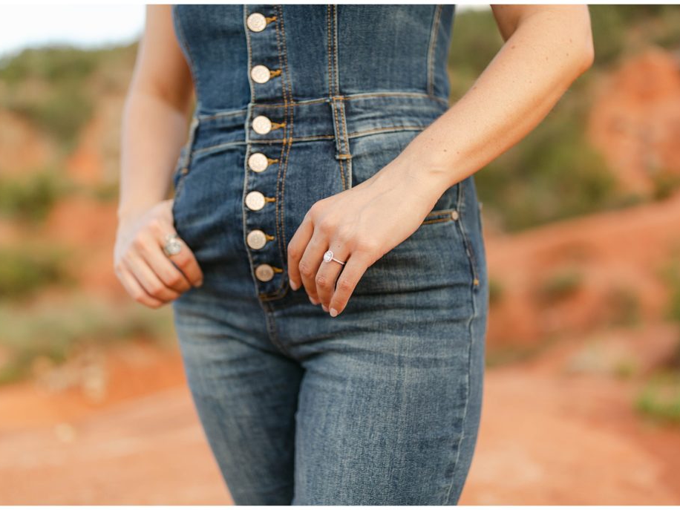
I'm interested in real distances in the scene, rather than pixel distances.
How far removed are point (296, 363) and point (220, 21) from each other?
24.4 inches

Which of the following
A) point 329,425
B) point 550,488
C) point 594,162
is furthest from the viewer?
point 594,162

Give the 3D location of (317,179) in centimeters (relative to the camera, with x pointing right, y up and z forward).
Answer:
(-4, 12, 101)

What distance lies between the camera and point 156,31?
1.37m

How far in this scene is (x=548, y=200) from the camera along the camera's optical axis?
54.3 feet

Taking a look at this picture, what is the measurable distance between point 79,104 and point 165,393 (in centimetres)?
1529

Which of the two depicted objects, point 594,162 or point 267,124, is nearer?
point 267,124

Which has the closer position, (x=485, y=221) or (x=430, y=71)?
(x=430, y=71)

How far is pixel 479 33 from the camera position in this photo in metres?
21.3

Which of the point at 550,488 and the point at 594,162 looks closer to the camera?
the point at 550,488

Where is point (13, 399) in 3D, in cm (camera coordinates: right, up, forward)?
(-372, -164, 721)

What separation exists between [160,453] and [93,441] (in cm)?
95

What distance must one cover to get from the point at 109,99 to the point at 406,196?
73.0 feet

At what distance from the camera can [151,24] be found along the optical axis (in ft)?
4.51

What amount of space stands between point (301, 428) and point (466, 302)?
0.35 m

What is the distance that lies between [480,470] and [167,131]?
3.85 metres

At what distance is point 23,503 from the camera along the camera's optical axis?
433cm

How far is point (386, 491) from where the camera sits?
0.98 metres

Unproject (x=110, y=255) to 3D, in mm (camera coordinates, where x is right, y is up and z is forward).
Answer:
(-4974, -16, 13694)

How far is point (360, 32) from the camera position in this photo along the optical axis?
1034mm

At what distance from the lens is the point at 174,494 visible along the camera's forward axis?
4.38 meters

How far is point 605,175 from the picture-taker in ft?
53.8

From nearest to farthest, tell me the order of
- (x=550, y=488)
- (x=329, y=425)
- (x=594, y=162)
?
(x=329, y=425)
(x=550, y=488)
(x=594, y=162)
